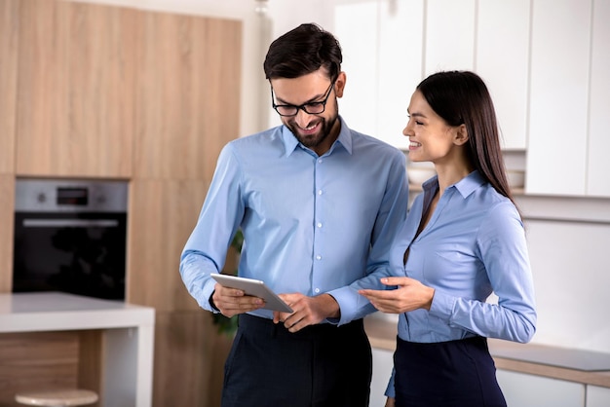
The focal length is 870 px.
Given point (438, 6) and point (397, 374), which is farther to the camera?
point (438, 6)

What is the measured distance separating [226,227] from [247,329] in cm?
26

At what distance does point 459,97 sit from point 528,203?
188cm

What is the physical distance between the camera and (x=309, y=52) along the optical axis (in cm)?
210

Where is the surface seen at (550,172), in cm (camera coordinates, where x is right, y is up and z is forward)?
(97, 12, 347)

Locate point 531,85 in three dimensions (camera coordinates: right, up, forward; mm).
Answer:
(907, 474, 3504)

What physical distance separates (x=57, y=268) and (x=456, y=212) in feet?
10.3

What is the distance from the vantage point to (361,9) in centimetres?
421

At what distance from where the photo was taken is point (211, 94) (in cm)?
486

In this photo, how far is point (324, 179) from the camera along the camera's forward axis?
2.19m

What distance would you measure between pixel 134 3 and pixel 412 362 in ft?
10.9

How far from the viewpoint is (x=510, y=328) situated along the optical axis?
1.86 metres

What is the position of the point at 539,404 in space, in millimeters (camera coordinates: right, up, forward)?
(864, -742, 3227)

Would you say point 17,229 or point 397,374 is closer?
point 397,374

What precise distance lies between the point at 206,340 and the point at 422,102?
3.10 m

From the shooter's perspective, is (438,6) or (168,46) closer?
(438,6)

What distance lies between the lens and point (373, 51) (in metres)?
4.16

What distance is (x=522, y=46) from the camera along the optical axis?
3.54 m

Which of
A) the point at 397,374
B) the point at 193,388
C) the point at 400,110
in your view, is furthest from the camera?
the point at 193,388

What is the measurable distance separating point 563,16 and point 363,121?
3.69 ft

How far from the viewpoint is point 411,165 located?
4176mm

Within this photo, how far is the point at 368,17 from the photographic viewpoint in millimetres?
4176

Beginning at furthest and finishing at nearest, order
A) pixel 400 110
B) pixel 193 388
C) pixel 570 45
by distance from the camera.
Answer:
pixel 193 388
pixel 400 110
pixel 570 45
